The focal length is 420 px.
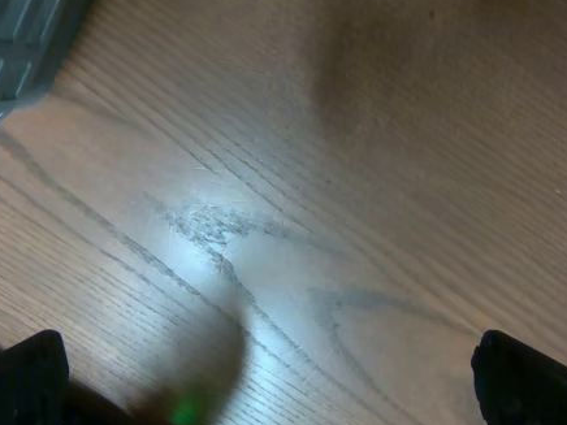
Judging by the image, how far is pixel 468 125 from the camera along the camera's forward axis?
9.50 inches

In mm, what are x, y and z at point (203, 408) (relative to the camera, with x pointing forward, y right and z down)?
(300, -57, 140)

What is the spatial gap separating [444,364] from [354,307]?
7.0cm

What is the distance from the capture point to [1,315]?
295 millimetres

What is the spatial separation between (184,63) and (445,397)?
0.884 ft

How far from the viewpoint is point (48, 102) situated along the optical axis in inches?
10.04

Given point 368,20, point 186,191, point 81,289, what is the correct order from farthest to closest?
point 81,289 → point 186,191 → point 368,20

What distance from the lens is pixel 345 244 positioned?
26.3 cm

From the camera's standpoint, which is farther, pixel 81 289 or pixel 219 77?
pixel 81 289

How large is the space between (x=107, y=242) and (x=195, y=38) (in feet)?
0.47

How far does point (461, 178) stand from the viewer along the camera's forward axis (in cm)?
24.9

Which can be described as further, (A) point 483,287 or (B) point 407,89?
(A) point 483,287

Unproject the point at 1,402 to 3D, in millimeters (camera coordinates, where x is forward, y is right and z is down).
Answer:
(72, -50, 34)

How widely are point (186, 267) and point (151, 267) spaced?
0.02 metres

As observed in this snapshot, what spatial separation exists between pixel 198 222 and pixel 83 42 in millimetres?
128

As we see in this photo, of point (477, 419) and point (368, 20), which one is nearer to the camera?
point (368, 20)

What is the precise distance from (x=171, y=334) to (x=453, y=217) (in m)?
0.20

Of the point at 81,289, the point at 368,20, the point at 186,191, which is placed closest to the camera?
the point at 368,20

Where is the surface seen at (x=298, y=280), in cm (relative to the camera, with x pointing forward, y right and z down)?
(27.1, 0.9, 4.3)

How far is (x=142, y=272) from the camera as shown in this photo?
10.95 inches

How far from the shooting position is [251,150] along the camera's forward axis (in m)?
0.25

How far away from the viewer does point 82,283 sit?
284 millimetres

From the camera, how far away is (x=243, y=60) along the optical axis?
0.24m
